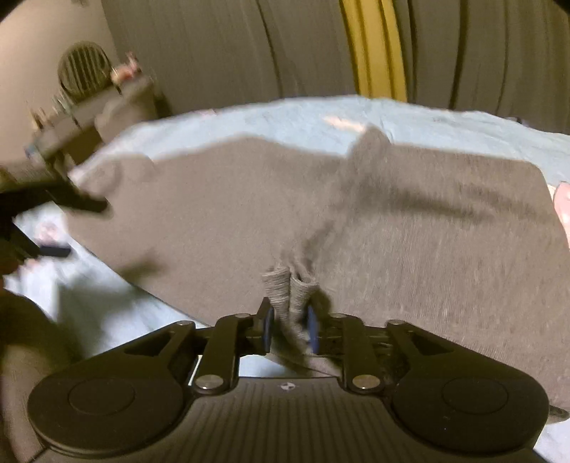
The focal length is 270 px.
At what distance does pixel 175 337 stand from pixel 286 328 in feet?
0.202

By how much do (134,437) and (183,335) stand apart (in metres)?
0.044

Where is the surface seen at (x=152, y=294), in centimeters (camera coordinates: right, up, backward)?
(-11.0, -4.3, -18.7)

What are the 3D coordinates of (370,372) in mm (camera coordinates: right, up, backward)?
(20, -33, -59)

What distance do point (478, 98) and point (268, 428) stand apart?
1158 millimetres

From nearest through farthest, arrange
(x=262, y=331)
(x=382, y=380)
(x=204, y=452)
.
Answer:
1. (x=204, y=452)
2. (x=382, y=380)
3. (x=262, y=331)

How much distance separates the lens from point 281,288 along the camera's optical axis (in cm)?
12.1

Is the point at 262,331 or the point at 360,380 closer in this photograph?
the point at 360,380

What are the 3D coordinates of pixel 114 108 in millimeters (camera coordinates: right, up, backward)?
(-1072, 807, -1187)

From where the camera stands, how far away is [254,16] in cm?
82.5

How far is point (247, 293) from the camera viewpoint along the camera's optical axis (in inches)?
6.23

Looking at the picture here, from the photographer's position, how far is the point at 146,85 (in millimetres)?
1286

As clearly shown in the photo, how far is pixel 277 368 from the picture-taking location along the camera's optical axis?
12.2 cm

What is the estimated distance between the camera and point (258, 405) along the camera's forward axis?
48 mm

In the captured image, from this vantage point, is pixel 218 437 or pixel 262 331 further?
pixel 262 331

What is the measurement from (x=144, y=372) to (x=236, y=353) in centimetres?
2.7

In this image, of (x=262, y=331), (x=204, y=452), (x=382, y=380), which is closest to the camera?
(x=204, y=452)

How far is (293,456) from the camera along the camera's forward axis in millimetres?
35

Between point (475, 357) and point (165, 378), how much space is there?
8.4 centimetres

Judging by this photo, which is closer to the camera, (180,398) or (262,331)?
(180,398)

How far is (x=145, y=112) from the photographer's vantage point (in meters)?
1.354

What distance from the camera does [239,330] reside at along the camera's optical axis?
87 millimetres

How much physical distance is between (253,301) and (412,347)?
0.103m
